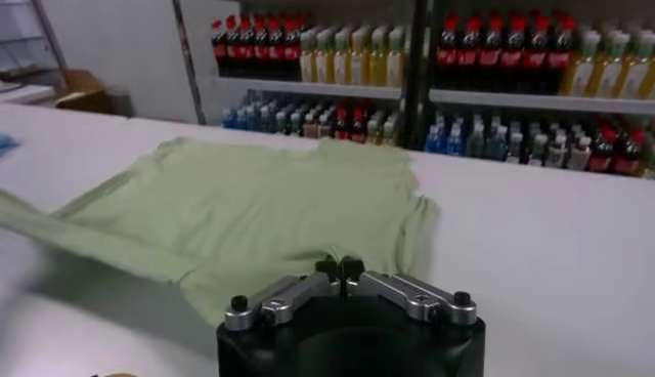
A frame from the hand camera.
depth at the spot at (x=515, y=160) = 4.2 feet.
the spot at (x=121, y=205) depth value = 1.8 feet.
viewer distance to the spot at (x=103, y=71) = 8.2 feet.
